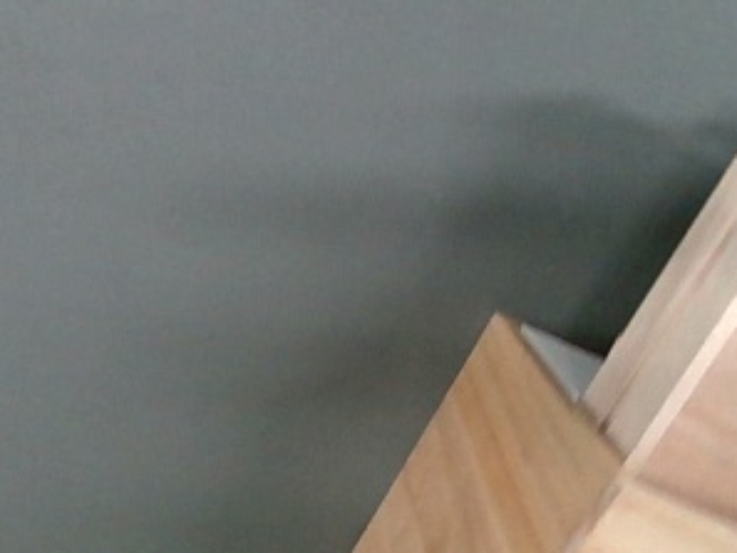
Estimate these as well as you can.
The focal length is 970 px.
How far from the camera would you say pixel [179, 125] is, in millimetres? 562 millimetres
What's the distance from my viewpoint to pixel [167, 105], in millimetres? 558 millimetres
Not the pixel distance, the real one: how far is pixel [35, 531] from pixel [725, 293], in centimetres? 46.3 centimetres
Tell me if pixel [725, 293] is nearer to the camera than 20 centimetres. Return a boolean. false
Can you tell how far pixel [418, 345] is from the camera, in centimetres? 62.9 centimetres
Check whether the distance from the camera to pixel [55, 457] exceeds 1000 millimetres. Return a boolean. false
